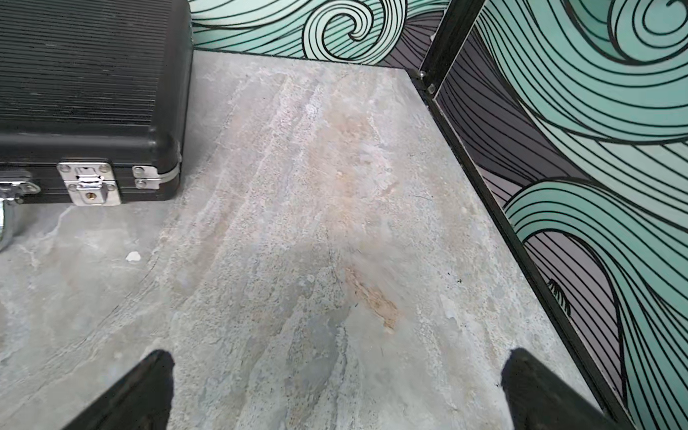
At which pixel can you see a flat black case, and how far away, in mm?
(1,65), 201 mm

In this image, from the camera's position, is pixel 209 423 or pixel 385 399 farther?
pixel 385 399

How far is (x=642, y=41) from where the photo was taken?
0.262 m

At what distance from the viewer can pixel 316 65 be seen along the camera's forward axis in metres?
0.421

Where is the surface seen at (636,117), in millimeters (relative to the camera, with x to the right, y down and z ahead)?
(235, -74, 273)

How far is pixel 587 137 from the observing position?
31.0 cm

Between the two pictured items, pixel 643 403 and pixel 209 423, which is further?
pixel 643 403

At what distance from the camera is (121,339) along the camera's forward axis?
200 millimetres

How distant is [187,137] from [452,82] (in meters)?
0.348

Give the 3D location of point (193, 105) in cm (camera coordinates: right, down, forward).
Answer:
(-15.1, -10.3, 31.8)

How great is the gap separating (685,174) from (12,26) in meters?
0.502

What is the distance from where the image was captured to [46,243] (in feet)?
0.701

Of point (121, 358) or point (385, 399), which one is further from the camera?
point (385, 399)

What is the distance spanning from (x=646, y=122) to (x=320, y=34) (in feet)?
1.185

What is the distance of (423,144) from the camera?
40.1cm

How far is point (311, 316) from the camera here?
0.799 feet

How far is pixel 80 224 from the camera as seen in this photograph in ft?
0.745

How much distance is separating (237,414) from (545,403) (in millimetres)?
170
